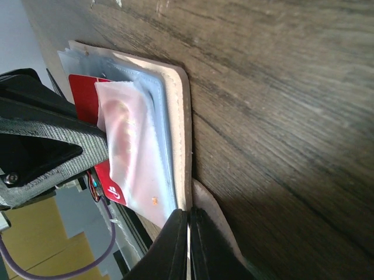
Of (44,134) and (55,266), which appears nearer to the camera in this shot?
(44,134)

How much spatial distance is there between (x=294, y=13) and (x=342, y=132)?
0.021 metres

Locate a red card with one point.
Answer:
(82, 93)

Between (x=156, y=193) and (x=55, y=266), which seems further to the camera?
(x=55, y=266)

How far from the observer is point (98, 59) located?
125 mm

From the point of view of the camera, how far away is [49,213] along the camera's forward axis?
3.583 meters

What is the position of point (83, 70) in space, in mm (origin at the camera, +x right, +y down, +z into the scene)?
(-68, -46, 149)

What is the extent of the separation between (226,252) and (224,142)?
0.096 feet

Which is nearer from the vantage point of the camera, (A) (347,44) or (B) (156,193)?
(A) (347,44)

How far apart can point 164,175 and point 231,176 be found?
3.4 centimetres

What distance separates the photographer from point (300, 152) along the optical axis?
0.148ft

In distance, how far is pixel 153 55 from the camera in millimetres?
80

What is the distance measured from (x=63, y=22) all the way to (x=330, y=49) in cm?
21.4

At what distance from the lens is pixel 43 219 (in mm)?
3420

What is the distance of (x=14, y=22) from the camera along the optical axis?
486 mm

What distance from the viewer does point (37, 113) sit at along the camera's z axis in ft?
0.368

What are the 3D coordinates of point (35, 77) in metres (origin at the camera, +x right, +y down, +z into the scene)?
(-0.113, -0.047, 0.170)

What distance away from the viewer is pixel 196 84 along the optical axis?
0.216 ft
